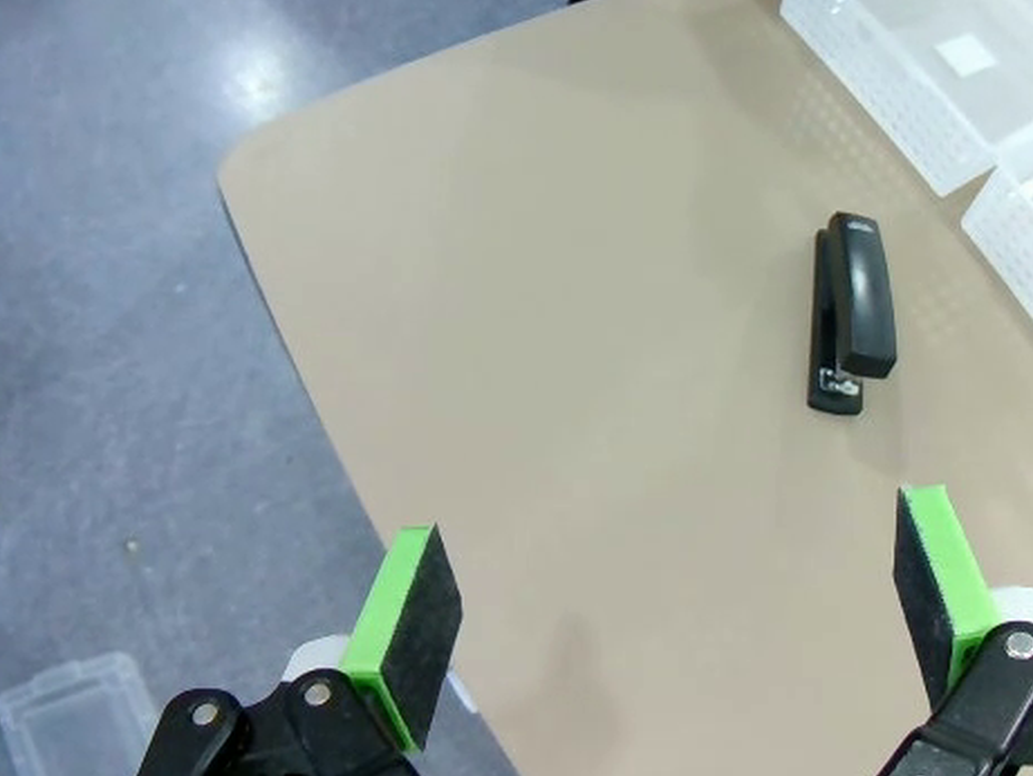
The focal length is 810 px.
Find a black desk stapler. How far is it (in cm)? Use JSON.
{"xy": [854, 317], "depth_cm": 42.5}
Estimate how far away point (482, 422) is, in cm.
42.9
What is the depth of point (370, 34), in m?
1.703
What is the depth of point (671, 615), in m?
0.396
